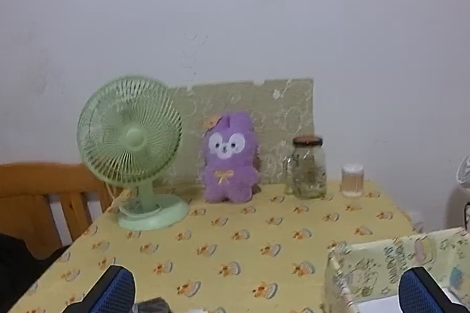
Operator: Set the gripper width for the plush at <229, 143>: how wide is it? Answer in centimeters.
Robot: 12.5 centimeters.
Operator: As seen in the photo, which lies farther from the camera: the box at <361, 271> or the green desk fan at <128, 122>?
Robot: The green desk fan.
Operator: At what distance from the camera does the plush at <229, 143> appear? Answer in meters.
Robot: 0.768 meters.
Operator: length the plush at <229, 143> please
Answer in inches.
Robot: 8.8 inches.
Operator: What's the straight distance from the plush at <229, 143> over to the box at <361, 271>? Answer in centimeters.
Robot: 49.1 centimeters.
